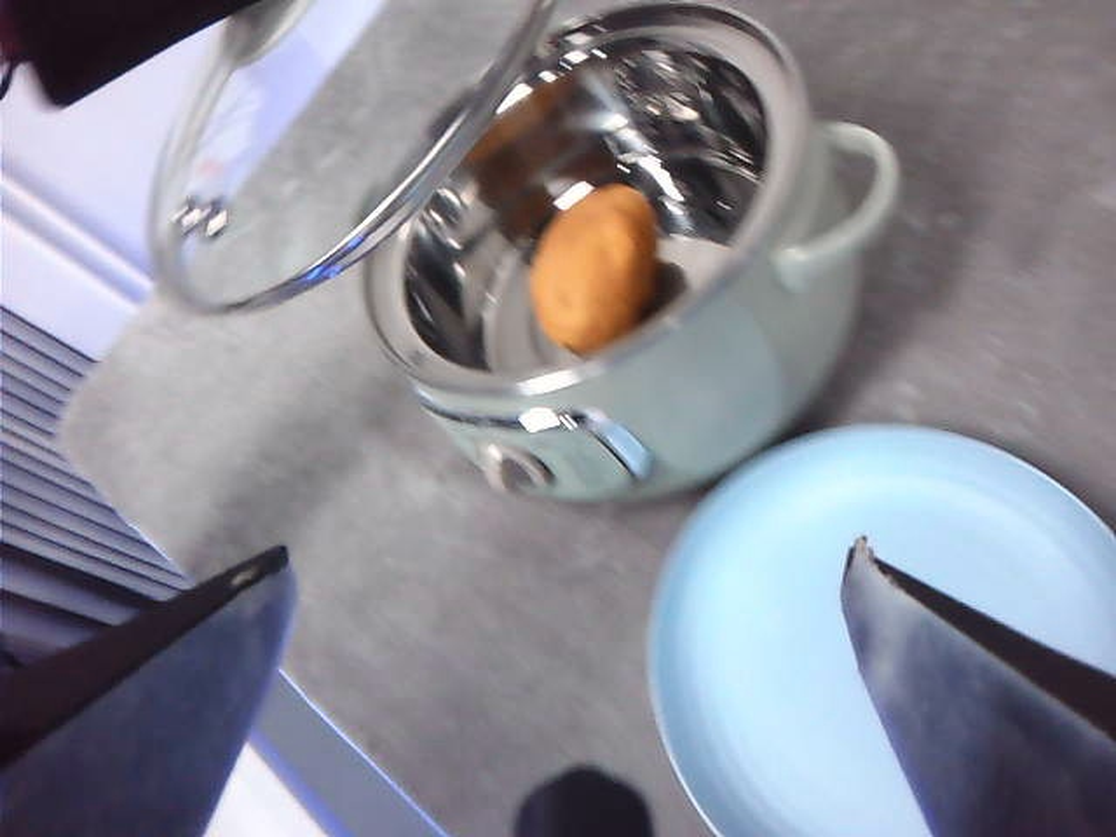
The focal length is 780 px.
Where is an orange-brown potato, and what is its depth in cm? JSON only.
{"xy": [593, 265], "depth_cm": 39.5}
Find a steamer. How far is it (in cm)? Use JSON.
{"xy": [698, 377], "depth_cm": 33.5}
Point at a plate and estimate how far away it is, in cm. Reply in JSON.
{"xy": [822, 611], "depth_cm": 36.0}
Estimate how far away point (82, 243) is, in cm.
134.3
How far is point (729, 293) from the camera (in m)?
0.313
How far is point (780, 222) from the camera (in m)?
0.317
